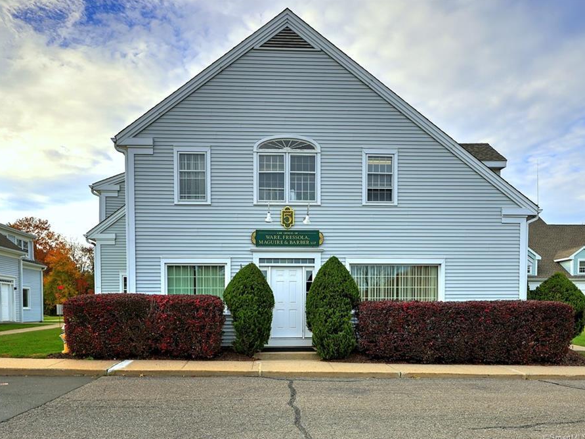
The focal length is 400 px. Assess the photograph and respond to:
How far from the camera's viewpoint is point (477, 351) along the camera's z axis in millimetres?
9412

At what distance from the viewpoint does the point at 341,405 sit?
6203 mm

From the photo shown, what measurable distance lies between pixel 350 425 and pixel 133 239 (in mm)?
7725

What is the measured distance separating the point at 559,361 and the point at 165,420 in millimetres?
9060

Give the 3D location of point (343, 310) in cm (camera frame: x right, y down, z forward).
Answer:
(122, 215, 948)

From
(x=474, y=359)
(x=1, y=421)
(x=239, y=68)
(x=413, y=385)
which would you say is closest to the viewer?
(x=1, y=421)

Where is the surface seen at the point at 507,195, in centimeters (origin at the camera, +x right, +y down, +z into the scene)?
(617, -69, 1145)

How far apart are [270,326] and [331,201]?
377 centimetres

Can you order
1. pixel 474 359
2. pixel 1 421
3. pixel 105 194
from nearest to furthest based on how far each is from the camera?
1. pixel 1 421
2. pixel 474 359
3. pixel 105 194

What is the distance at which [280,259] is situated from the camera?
11.0 metres

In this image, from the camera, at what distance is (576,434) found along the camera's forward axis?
5.11m

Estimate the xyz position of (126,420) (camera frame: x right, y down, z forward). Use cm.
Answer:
(-224, 271, 542)

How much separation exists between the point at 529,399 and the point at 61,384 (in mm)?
8201

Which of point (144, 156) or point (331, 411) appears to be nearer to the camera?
point (331, 411)

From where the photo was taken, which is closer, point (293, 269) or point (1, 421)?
point (1, 421)

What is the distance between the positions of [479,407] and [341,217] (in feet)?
19.6

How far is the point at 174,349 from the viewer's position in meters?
9.13

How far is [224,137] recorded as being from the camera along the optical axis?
11.1 meters

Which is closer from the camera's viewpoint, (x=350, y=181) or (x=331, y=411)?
(x=331, y=411)

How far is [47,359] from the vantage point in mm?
9065

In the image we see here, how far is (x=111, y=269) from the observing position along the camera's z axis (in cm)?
1407

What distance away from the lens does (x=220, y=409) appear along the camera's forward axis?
5903mm

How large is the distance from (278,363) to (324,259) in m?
3.20
